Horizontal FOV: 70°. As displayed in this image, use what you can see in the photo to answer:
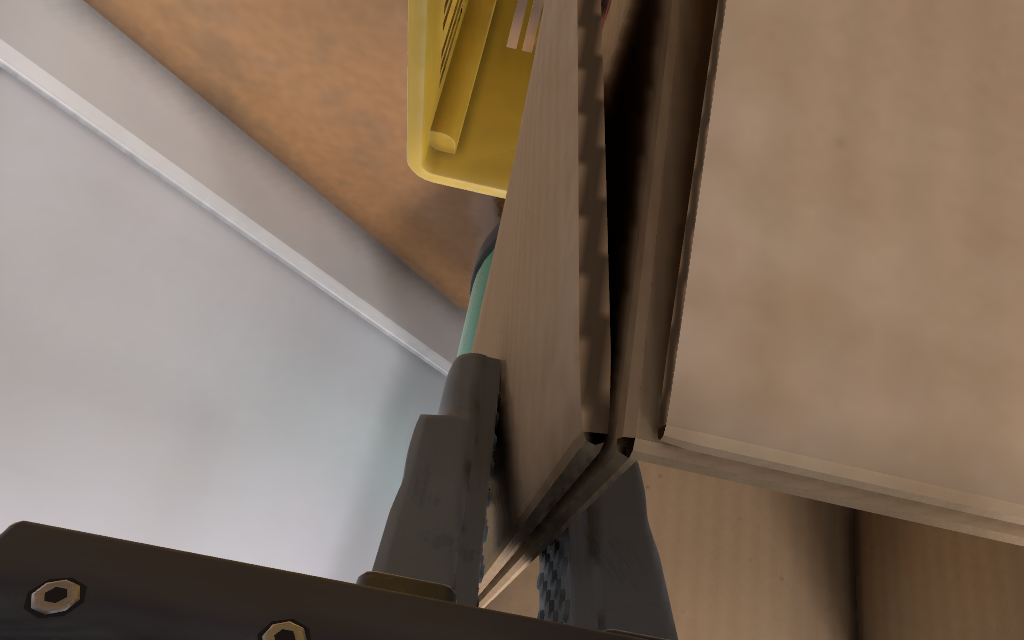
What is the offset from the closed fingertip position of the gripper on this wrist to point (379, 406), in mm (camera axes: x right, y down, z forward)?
(-171, 92, 764)

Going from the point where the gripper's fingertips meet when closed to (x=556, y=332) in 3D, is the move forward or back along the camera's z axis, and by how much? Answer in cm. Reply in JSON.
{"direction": "back", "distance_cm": 7.3}

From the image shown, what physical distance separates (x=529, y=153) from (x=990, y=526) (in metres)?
0.100

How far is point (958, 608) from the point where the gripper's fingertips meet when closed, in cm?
16.1

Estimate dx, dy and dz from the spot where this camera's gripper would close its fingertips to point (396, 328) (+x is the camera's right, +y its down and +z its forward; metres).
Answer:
(-0.154, -0.007, 0.792)

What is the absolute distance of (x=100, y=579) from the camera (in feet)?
0.224

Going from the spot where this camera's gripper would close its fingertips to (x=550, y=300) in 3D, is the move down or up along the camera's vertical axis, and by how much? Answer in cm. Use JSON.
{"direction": "up", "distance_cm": 2.1}

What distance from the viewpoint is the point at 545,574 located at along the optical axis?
11.8cm

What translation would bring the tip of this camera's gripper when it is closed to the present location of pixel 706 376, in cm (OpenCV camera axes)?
(1.6, -1.3, -9.5)

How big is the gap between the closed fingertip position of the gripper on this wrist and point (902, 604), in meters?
0.173

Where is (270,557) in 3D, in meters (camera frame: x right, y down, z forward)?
(-0.255, 0.251, 0.767)

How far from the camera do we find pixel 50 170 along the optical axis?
634mm

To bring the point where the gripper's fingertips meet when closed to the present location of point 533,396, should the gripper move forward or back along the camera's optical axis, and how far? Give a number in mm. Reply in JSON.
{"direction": "back", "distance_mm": 59}

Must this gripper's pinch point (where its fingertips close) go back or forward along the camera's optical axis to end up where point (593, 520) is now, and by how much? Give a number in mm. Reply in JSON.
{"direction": "back", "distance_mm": 51}

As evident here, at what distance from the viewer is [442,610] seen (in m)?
0.074

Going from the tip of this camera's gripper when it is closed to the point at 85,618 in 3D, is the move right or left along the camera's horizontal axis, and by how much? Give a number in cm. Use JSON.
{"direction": "left", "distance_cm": 4.0}

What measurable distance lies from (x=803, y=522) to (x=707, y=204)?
9.76 inches

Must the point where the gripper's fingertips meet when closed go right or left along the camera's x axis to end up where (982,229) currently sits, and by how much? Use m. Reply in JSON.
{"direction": "right", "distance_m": 0.048}

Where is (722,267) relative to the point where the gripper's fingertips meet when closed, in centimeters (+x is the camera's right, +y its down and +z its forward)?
(1.9, -2.4, -9.2)

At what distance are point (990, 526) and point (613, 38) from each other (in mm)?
135
